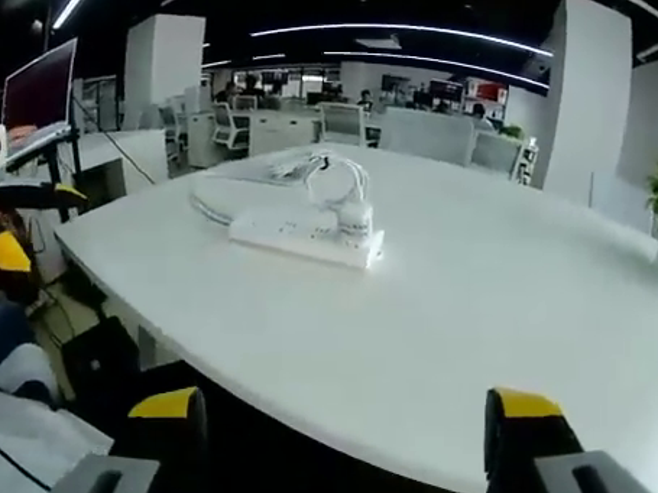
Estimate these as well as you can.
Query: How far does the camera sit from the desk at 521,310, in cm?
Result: Approx. 30.5 cm
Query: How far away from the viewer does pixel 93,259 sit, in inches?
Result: Approx. 13.7 in
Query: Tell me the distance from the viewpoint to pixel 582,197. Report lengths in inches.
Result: Approx. 79.8 in
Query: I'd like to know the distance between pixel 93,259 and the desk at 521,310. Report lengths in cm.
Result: Approx. 57.8 cm
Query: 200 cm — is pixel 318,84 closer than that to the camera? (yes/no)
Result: No
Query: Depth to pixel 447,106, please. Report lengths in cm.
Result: Approx. 441.3 cm
